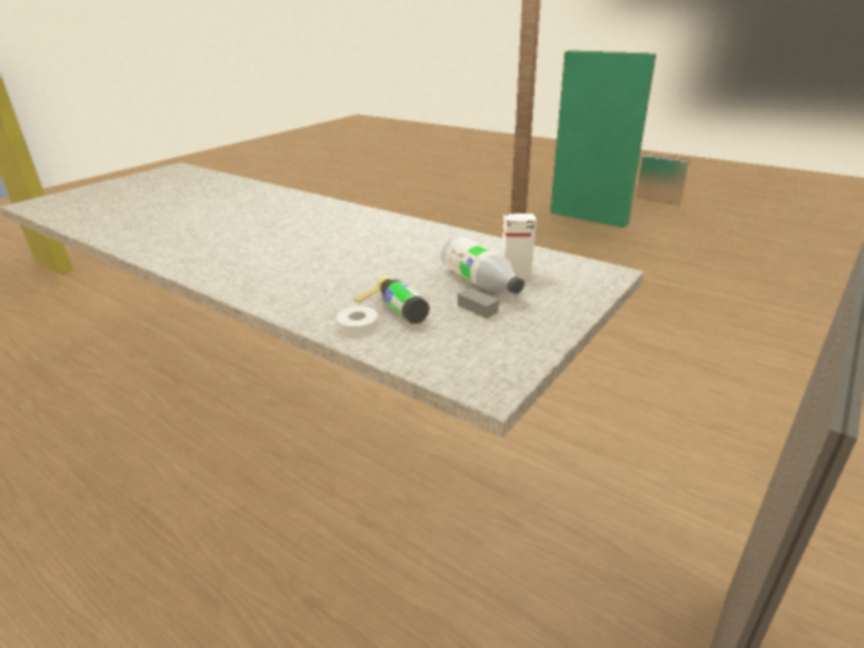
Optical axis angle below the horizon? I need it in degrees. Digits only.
30

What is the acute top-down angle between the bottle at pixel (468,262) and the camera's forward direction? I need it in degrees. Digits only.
33

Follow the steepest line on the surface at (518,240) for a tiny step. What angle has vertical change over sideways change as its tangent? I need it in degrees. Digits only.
90

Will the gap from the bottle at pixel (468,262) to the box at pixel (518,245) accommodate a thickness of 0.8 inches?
no

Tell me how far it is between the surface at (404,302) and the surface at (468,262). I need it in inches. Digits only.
6.9

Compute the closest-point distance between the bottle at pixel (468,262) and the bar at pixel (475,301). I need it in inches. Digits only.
1.0

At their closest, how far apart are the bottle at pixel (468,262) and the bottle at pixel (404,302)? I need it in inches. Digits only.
4.7

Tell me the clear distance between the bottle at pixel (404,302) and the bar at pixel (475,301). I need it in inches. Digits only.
2.6

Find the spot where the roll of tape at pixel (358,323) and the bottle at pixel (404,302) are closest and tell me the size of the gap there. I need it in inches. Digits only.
1.3

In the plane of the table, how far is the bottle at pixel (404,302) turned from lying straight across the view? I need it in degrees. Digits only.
59

